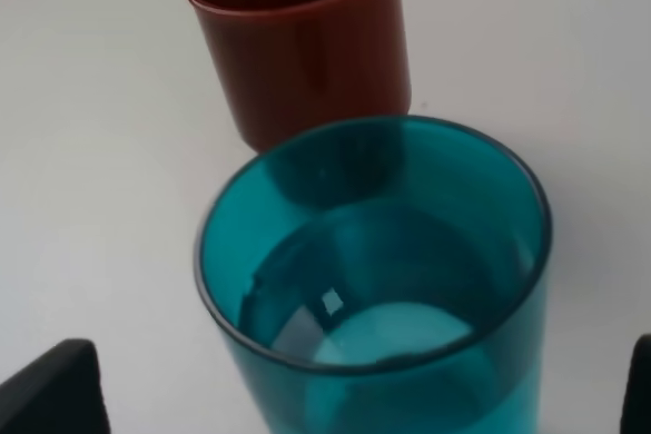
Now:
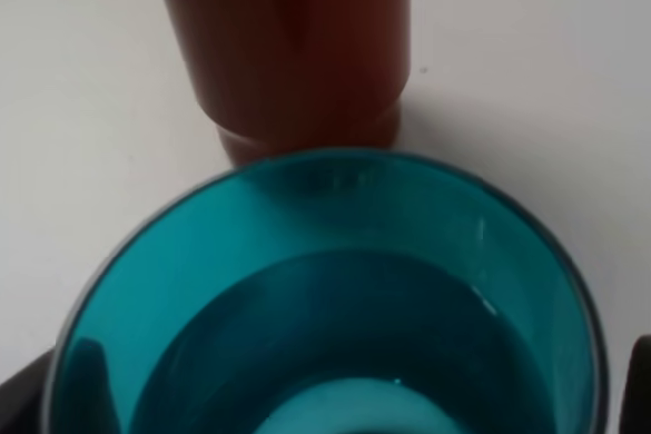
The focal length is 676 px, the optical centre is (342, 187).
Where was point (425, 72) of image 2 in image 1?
[426, 106]
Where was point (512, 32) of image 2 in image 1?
[498, 67]
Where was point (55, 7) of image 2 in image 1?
[105, 80]
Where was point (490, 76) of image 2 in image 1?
[481, 103]
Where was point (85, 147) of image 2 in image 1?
[140, 188]
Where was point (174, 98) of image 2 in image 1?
[213, 143]
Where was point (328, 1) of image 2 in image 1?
[340, 41]
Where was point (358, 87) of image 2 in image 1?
[369, 111]
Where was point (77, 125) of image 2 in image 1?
[132, 171]
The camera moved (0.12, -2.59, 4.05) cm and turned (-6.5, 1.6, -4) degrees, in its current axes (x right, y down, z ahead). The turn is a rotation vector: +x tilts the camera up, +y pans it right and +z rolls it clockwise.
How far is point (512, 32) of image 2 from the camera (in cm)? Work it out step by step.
Same point in image 1: (498, 67)
Lens distortion: small
Without the rotation = (498, 67) rotated by (6.5, -1.6, 4) degrees = (493, -2)
Disparity in y = -2 − 32 = -34 px
Pixels from centre = -2 − 187 = -189 px
Depth = (focal length × move down − pixels from centre × move ahead) ÷ disparity = (676 × (-2.59) − (-189) × 4.05) ÷ (-34) = (-1750.84 − (-765.45)) ÷ (-34) = -985.39 ÷ (-34) = 29.0 cm
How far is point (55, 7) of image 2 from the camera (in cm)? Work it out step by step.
Same point in image 1: (105, 80)
Lens distortion: small
Without the rotation = (105, 80) rotated by (6.5, -1.6, 4) degrees = (88, -20)
Disparity in x = 88 − 55 = 33 px
Pixels from centre = 88 − 342 = -254 px
Depth = (focal length × move right − pixels from centre × move ahead) ÷ disparity = (676 × 0.12 − (-254) × 4.05) ÷ 33 = (81.12 − (-1028.7)) ÷ 33 = 1109.82 ÷ 33 = 33.6 cm
